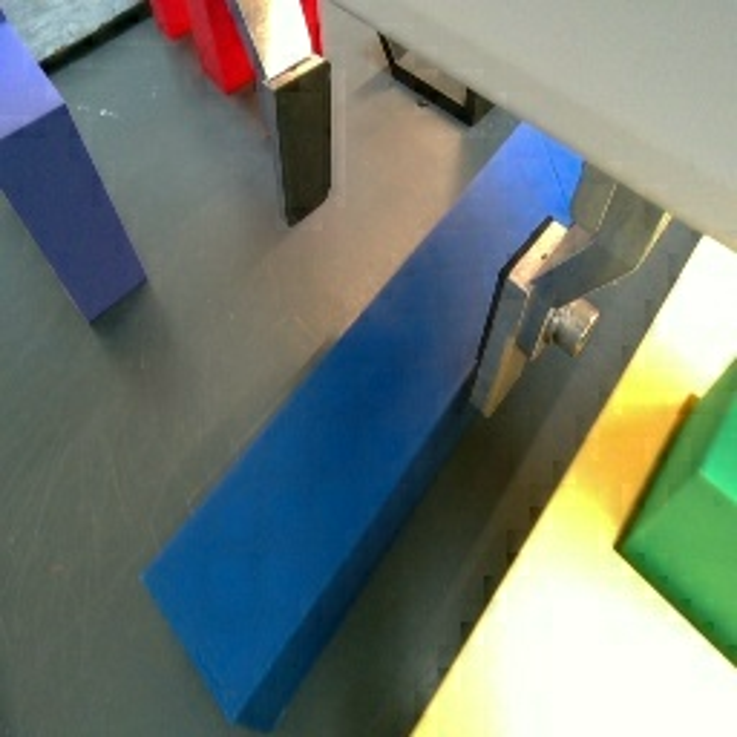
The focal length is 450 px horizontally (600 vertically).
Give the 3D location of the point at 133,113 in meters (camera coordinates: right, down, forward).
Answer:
(-0.136, -0.116, 0.268)

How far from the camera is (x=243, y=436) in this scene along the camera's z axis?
0.563ft

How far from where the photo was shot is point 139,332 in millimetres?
196

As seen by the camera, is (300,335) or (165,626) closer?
(165,626)

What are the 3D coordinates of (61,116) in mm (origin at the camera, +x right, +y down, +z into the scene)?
(-104, -67, 156)

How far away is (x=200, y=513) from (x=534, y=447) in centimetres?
11.5

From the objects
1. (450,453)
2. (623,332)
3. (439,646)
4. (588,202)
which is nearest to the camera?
(588,202)

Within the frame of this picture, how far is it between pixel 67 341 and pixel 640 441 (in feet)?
0.707

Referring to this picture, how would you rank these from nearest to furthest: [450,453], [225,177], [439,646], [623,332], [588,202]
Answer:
[588,202]
[439,646]
[450,453]
[623,332]
[225,177]

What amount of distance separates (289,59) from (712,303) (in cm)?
12.9

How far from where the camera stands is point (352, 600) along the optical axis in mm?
140

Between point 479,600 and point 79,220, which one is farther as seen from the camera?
point 79,220

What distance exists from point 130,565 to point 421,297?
4.74 inches

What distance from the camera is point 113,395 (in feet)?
0.599

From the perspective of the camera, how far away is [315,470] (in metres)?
0.124

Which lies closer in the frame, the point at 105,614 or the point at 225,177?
the point at 105,614

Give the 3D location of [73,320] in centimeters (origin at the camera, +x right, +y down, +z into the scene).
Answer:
(-12.9, -1.7, 20.1)

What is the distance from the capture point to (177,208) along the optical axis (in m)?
0.229

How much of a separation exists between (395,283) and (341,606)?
0.082 m

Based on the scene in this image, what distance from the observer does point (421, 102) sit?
10.15 inches

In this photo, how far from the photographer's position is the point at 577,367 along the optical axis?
17.7cm

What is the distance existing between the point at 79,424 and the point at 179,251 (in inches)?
2.94

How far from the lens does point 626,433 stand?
0.106 m
